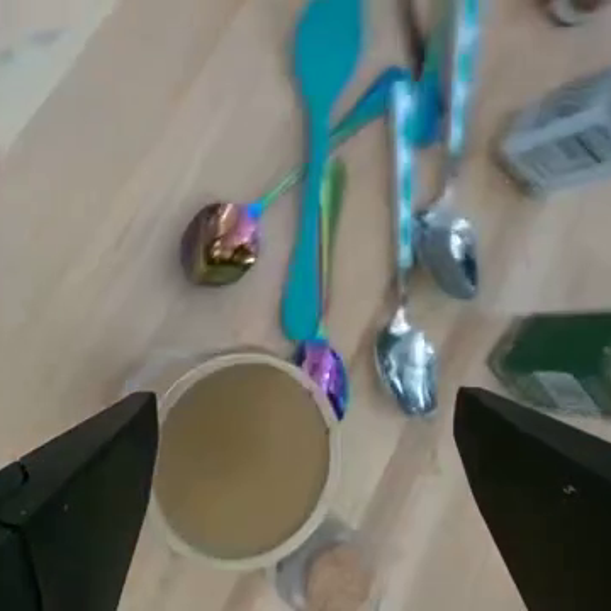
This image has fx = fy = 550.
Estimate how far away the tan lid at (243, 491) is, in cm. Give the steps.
Physical size: about 5.7 cm
Edge pixels: (236, 571), (258, 351)
Size in pixels = sqrt((258 - 236)^2 + (571 - 351)^2) = 221 px
Distance = focal length * physical size / size in pixels = 550 * 5.7 / 221 = 14.2 cm
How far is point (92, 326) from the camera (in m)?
0.241
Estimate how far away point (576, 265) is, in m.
0.345
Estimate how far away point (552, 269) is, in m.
0.338
